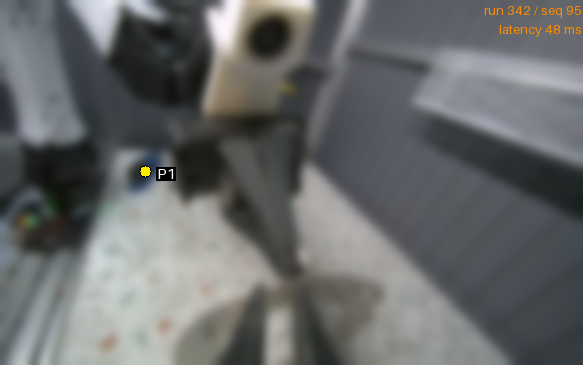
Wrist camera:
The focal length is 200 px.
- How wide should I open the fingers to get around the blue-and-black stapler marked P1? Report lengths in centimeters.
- 5.7 cm
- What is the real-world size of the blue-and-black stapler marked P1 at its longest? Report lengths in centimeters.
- 13.1 cm
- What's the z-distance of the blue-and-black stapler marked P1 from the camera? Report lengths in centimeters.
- 52.6 cm
